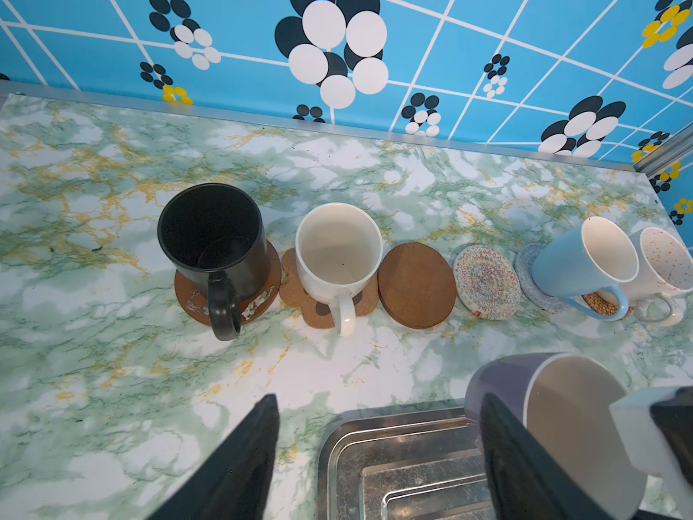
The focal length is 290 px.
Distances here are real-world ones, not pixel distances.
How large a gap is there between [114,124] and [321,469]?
46.9 centimetres

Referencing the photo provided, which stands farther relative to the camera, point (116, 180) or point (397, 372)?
point (116, 180)

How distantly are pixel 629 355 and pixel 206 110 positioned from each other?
721 mm

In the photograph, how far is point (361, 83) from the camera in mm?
441

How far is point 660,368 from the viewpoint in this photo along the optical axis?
40.2cm

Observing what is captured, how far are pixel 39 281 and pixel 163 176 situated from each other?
0.156 meters

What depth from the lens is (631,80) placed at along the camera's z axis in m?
0.440

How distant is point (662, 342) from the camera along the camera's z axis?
0.421 m

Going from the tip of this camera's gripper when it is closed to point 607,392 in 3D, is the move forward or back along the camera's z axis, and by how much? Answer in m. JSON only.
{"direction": "forward", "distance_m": 0.087}

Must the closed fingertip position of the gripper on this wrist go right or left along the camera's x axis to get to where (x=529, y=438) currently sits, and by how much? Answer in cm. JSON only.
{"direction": "right", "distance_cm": 3.7}

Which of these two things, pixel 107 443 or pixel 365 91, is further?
pixel 365 91

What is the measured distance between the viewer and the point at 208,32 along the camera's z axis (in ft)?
1.242

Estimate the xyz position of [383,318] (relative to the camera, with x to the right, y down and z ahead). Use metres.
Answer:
(0.050, 0.068, 0.368)

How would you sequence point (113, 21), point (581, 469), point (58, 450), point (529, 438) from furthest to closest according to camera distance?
point (113, 21) > point (58, 450) > point (581, 469) > point (529, 438)

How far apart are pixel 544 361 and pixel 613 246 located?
0.954ft

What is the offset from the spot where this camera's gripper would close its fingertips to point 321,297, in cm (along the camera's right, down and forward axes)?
(-3.2, -1.1, 20.0)

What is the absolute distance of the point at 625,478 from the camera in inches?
6.78

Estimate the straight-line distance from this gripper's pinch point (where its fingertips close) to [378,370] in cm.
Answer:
26.0

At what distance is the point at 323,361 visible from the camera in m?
0.340

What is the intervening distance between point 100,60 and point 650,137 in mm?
989

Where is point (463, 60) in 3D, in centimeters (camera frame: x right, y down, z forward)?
(17.9, -28.3, 41.3)

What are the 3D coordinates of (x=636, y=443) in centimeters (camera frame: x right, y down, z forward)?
(12.9, 7.7, 12.2)

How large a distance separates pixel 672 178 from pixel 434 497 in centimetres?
80.2

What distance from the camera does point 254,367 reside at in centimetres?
32.8

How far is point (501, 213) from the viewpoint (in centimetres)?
46.3

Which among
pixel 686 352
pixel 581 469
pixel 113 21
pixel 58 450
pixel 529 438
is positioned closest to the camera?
pixel 529 438
